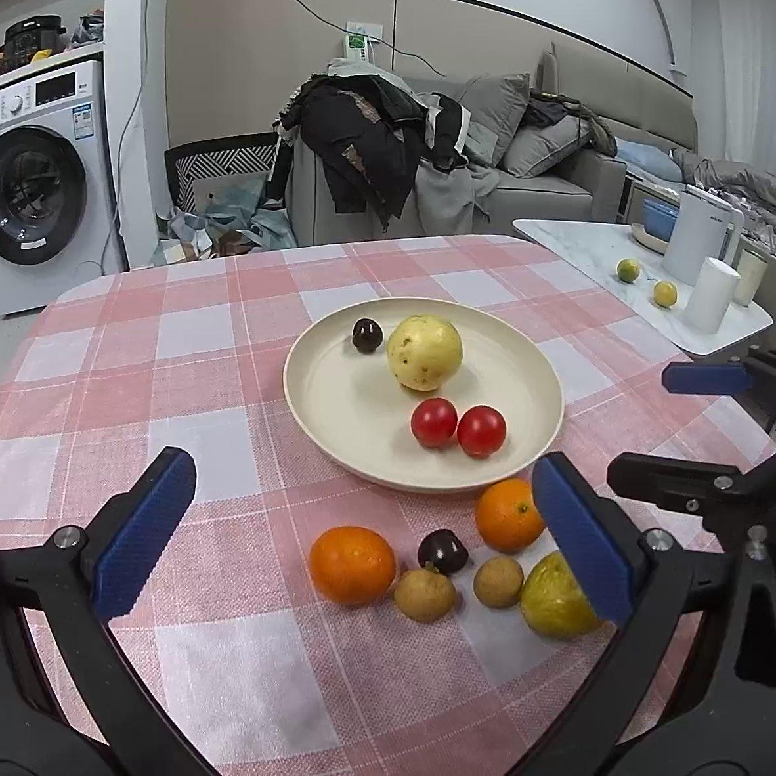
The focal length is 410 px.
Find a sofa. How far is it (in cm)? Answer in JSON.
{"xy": [558, 186], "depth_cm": 141.6}
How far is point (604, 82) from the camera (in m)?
1.751
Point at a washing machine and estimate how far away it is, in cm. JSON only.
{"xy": [29, 195], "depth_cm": 102.1}
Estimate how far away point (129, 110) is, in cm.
95.4
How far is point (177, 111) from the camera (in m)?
1.420
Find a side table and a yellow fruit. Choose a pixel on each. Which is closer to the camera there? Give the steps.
Side table: at (591, 245), depth ~ 85.0 cm
Yellow fruit: at (425, 353), depth ~ 25.3 cm
Comparison: 25.3 < 85.0
Closer: yellow fruit
